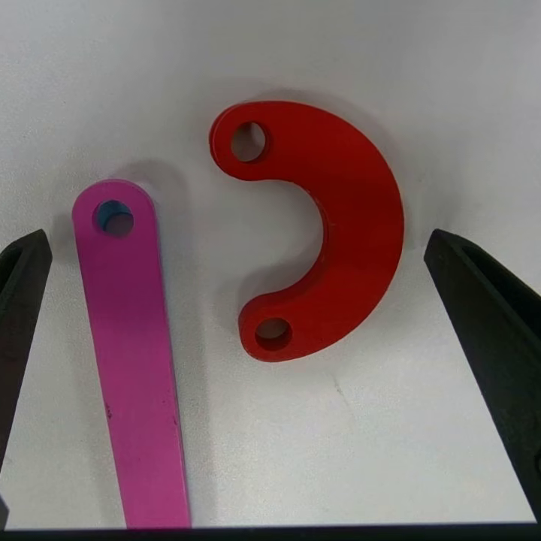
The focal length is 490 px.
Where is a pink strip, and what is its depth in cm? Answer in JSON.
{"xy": [117, 260], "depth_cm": 11.8}
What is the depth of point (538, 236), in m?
0.128
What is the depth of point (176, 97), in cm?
11.6
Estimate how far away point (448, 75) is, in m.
0.115
